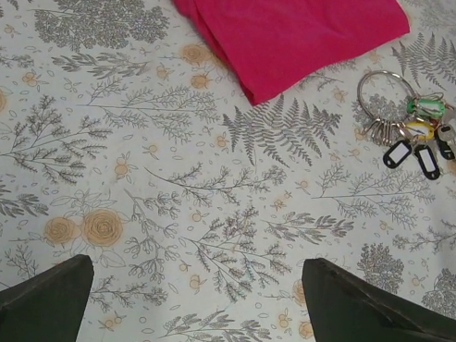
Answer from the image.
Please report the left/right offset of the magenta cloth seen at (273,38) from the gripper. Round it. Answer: Right 9 cm.
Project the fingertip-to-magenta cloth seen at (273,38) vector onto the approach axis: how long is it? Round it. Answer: Around 37 cm.
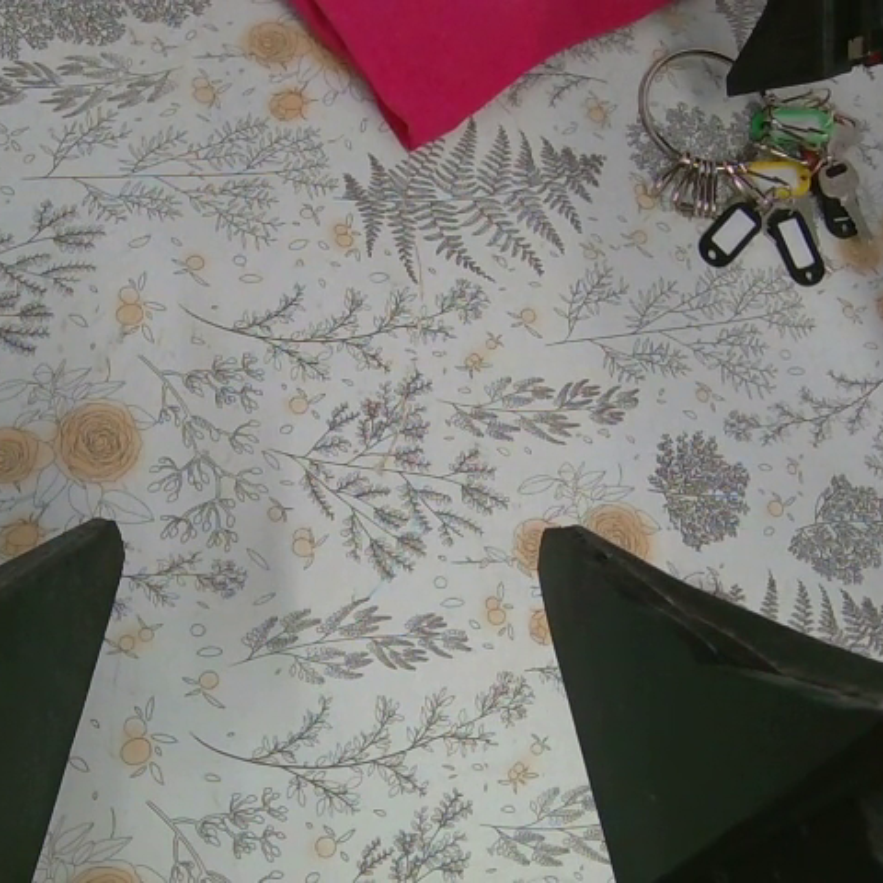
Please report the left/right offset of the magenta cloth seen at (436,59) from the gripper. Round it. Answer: Right 5 cm.
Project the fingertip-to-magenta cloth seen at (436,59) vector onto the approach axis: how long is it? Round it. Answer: Around 33 cm.
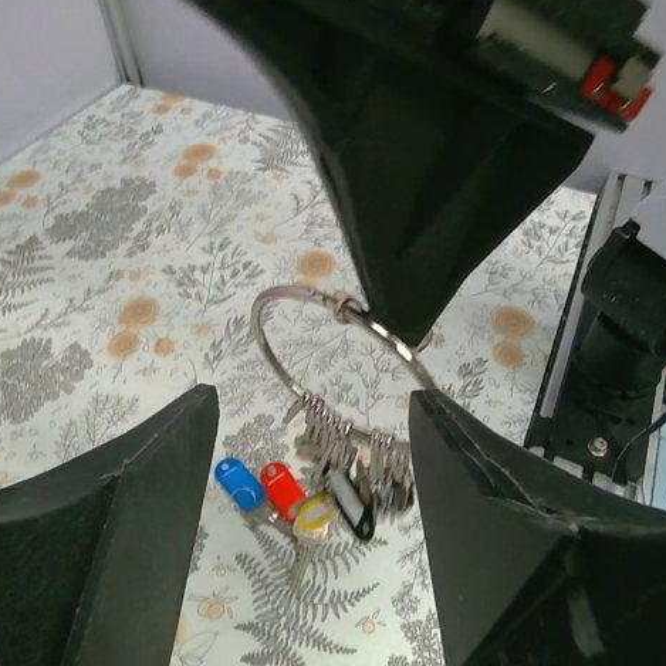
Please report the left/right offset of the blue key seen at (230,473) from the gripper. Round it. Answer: Left 7 cm.
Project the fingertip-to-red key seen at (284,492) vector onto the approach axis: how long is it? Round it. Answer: Around 9 cm.
